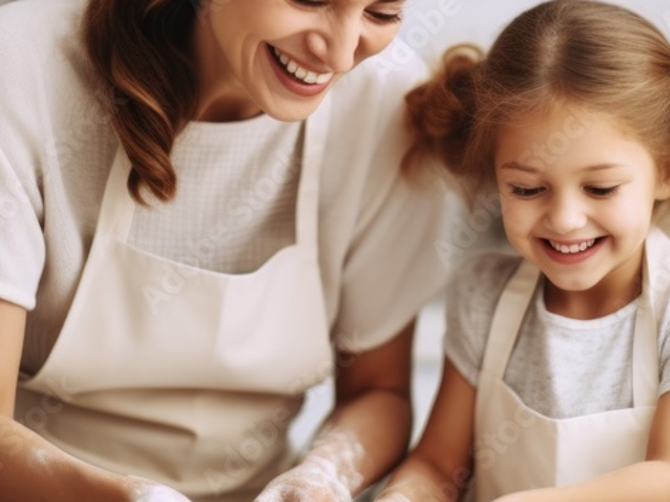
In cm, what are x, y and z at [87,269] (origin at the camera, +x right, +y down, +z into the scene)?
(-26, 2, 151)

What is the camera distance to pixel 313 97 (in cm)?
140

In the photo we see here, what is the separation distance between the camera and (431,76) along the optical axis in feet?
5.15

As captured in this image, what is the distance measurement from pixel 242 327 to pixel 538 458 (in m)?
0.35

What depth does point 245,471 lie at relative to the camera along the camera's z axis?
1.63 metres

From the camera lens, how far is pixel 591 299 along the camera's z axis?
152 cm

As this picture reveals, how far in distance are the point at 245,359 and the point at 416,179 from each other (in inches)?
10.9

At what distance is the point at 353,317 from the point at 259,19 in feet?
1.43

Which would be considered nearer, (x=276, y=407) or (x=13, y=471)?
(x=13, y=471)

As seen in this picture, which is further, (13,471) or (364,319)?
(364,319)

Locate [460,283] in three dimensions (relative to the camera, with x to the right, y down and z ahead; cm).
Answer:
(14, 4, 159)

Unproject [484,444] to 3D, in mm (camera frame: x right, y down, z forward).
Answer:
(160, 207, 1509)

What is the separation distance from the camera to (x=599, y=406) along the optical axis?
1.45m

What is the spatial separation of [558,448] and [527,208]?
24 centimetres

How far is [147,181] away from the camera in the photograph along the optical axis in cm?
149

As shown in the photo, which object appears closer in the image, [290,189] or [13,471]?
[13,471]

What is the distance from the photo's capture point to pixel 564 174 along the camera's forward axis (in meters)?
1.39

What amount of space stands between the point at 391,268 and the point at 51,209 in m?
0.39

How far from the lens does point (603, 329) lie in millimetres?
1479

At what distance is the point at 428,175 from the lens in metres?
1.60

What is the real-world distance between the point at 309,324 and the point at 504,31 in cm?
39
